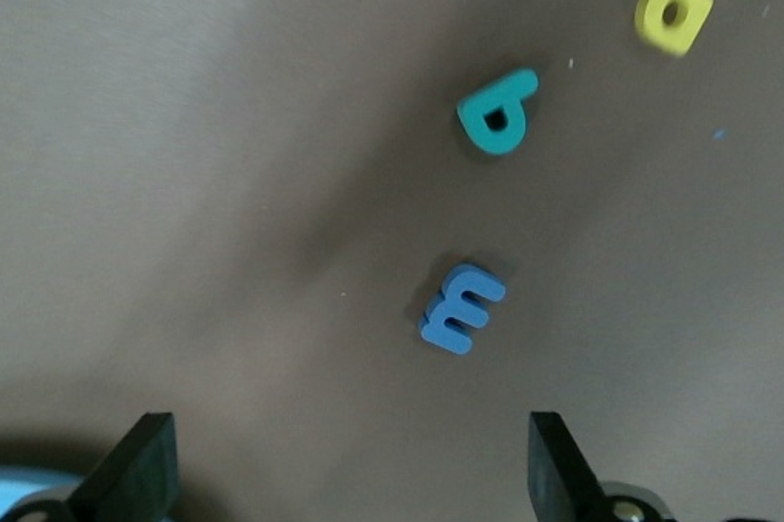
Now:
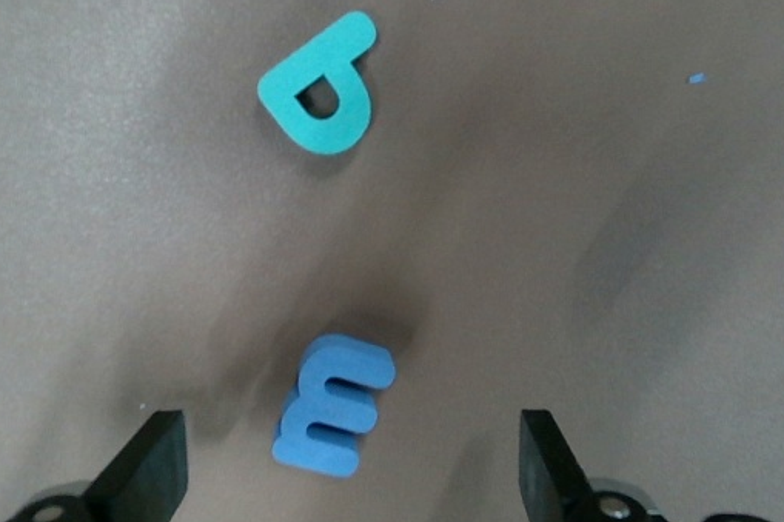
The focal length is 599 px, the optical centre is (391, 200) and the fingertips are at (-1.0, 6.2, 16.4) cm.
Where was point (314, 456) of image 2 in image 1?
[446, 338]
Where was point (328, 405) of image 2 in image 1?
[461, 308]
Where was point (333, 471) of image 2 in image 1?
[454, 350]
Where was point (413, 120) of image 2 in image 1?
[547, 140]
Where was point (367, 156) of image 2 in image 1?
[517, 159]
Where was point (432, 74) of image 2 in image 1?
[564, 113]
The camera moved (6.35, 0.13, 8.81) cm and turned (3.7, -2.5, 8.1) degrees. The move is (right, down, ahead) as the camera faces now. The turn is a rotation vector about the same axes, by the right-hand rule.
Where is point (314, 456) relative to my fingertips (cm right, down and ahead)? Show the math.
In image 1: (446, 338)
Lens distortion: small
Corrected for the turn = (446, 338) rotated by (-3.7, 2.5, -8.1) degrees = (496, 369)
Disparity in x = 496 - 314 = 182 px
Pixels from centre = 496 - 391 = 105 px
Depth = (focal length * move right - pixels from centre * move ahead) / disparity = (599 * 6.35 - 105 * 8.81) / 182 = (3803.65 - 925.05) / 182 = 2878.6 / 182 = 15.8 cm
Right of the camera = (x - centre x) * depth / focal length = (314 - 391) * 15.8 / 599 = -2.0 cm
Down from the camera = (y - centre y) * depth / focal length = (456 - 200) * 15.8 / 599 = 6.8 cm
Offset = (right, down, depth) - fingertips = (-2.0, 6.8, 15.8) - (-1.0, 6.2, 16.4) = (-1.0, 0.6, -0.6) cm
Is that point where the fingertips would close? yes
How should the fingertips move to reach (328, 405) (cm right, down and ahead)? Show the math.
In image 1: (461, 308)
Lens distortion: small
Corrected for the turn = (461, 308) rotated by (-3.7, 2.5, -8.1) degrees = (506, 336)
Disparity in x = 506 - 328 = 178 px
Pixels from centre = 506 - 391 = 115 px
Depth = (focal length * move right - pixels from centre * move ahead) / disparity = (599 * 6.35 - 115 * 8.81) / 178 = (3803.65 - 1013.15) / 178 = 2790.5 / 178 = 15.7 cm
Right of the camera = (x - centre x) * depth / focal length = (328 - 391) * 15.7 / 599 = -1.7 cm
Down from the camera = (y - centre y) * depth / focal length = (405 - 200) * 15.7 / 599 = 5.4 cm
Offset = (right, down, depth) - fingertips = (-1.7, 5.4, 15.7) - (-1.0, 6.2, 16.4) = (-0.7, -0.8, -0.7) cm
Is that point where the fingertips would close? yes
